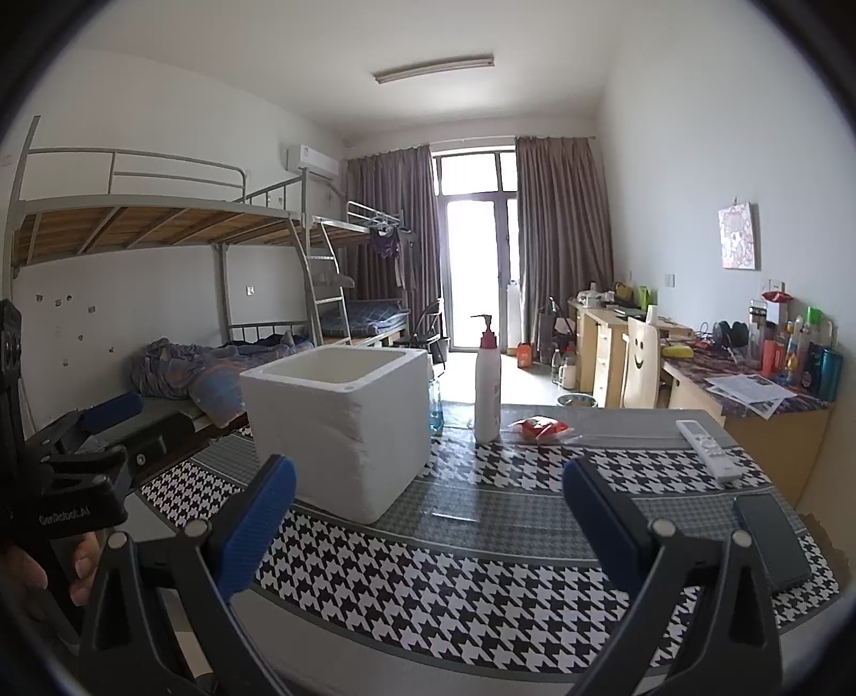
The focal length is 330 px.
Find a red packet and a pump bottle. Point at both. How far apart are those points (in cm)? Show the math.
Red packet: pixel (541, 427), depth ≈ 49.4 cm
Pump bottle: pixel (487, 386), depth ≈ 48.3 cm
Offset in the image plane ≈ 11.3 cm
Depth offset = 49.4 - 48.3 = 1.1 cm
Straight-line distance = √(offset in the image plane² + depth offset²) = √(11.3² + 1.1²) = 11.4 cm
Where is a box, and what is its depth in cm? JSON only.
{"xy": [343, 429], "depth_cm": 29.9}
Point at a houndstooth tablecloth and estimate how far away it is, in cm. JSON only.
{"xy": [471, 584], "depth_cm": 24.7}
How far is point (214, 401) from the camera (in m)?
1.31
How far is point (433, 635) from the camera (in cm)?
19.3
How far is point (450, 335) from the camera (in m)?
4.26
